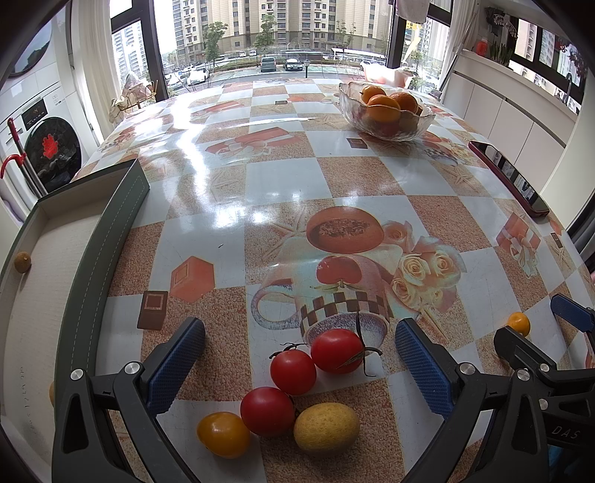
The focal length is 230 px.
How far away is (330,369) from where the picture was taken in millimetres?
90

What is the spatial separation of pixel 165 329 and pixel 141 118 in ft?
1.59

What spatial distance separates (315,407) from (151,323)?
0.10 meters

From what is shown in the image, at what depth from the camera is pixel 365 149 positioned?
0.22 metres

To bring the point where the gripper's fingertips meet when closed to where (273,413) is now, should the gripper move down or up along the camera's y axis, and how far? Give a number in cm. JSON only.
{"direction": "down", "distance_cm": 2.7}

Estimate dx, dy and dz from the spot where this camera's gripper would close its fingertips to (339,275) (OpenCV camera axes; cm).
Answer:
(2.3, -2.2, 0.1)

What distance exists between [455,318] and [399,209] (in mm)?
93

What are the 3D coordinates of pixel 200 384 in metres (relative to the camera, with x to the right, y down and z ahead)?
(-0.050, 0.065, 0.094)

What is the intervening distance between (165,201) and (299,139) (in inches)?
6.03

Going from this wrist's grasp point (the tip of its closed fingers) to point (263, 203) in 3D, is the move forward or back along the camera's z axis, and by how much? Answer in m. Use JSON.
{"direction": "forward", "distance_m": 0.036}

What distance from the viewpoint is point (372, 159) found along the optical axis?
0.21 meters

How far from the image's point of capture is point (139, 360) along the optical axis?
3.80 inches

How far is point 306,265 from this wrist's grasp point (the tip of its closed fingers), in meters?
0.03

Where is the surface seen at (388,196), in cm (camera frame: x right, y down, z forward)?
(7.3, -4.7, 17.5)

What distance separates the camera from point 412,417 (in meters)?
0.08

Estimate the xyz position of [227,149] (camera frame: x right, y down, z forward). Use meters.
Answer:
(-0.077, -0.112, 0.219)

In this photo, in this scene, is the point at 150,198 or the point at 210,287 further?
the point at 150,198

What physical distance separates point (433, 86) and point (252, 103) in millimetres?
1916

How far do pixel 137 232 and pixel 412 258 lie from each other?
0.21m

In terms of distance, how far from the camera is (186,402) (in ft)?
0.29

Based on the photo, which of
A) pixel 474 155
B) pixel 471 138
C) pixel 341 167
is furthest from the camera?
pixel 471 138

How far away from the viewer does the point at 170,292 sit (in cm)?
12.3

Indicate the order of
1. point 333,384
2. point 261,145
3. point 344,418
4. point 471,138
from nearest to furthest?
1. point 344,418
2. point 333,384
3. point 261,145
4. point 471,138

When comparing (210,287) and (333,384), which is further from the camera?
(210,287)

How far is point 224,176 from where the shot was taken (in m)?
0.19

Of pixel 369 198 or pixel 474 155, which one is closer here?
pixel 369 198

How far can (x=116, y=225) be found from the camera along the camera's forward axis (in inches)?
5.19
